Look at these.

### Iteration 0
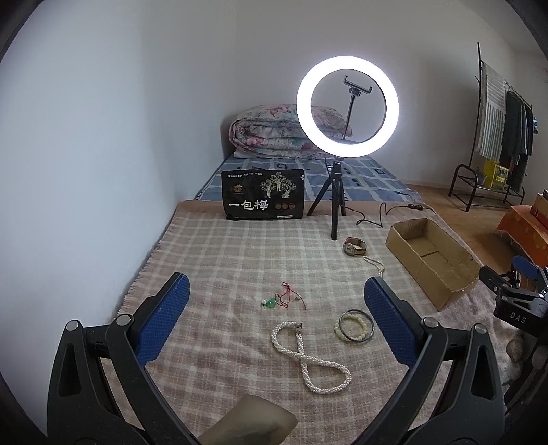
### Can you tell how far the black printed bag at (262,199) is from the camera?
603 millimetres

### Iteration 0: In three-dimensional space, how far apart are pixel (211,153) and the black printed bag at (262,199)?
565 millimetres


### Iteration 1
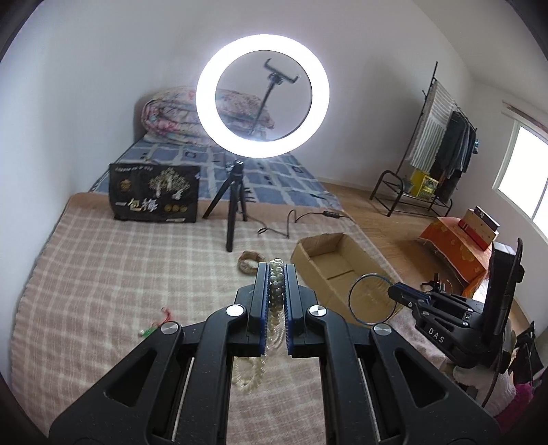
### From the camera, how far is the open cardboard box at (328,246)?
549 millimetres


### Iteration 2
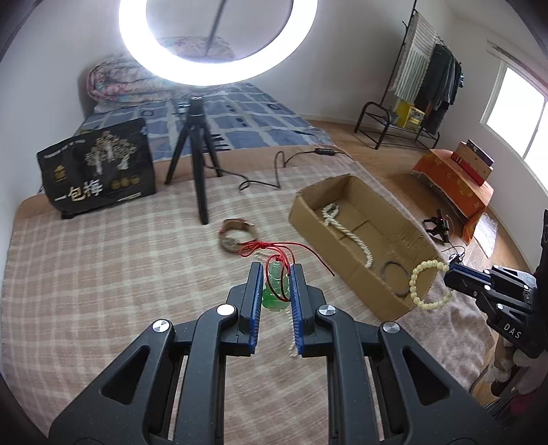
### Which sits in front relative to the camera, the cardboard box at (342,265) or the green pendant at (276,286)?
The green pendant

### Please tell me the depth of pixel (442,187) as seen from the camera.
1272 millimetres

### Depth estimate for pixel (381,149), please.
1718 millimetres


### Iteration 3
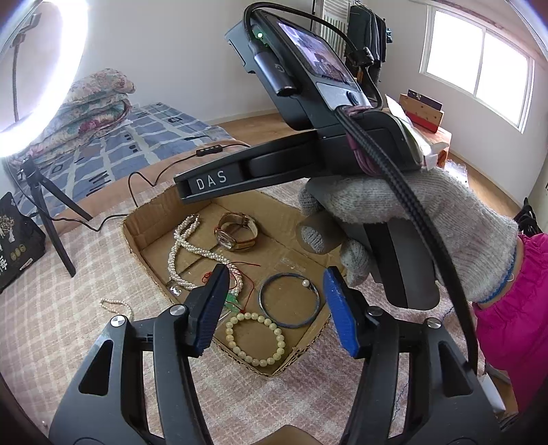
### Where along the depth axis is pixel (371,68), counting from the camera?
1650 millimetres

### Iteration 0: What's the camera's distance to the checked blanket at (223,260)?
470 millimetres

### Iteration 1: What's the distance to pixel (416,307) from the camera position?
168 millimetres


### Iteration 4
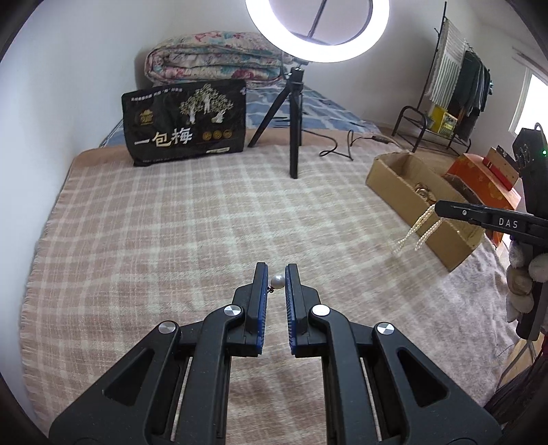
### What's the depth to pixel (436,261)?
276 millimetres

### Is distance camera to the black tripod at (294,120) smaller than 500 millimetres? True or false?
True

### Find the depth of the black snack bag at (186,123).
335 millimetres

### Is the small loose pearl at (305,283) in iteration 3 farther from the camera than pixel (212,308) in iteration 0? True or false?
False

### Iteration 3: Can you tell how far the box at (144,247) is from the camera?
264 millimetres

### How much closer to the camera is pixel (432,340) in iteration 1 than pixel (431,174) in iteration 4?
272 millimetres

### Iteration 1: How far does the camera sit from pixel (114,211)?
417 millimetres

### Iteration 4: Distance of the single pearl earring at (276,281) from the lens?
121 millimetres

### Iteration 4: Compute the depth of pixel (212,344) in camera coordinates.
59 millimetres

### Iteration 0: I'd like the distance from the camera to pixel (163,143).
540 millimetres

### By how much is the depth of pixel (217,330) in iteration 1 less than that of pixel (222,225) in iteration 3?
244 millimetres

